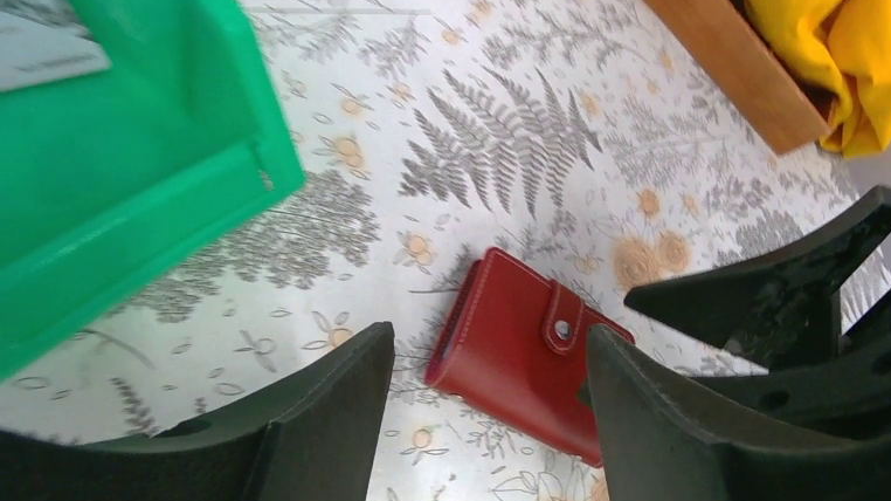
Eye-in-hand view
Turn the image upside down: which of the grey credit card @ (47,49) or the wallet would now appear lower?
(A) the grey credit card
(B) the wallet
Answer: A
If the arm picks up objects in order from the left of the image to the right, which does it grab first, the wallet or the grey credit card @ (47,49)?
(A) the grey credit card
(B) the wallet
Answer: A
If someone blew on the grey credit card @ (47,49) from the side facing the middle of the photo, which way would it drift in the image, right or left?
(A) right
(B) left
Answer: B
